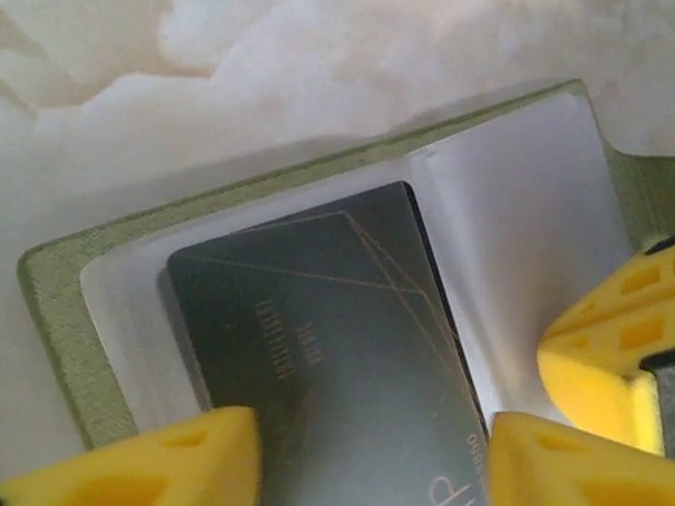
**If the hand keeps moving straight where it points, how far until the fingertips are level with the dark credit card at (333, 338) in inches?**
1.6 inches

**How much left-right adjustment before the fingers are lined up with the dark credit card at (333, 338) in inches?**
0.3 inches left

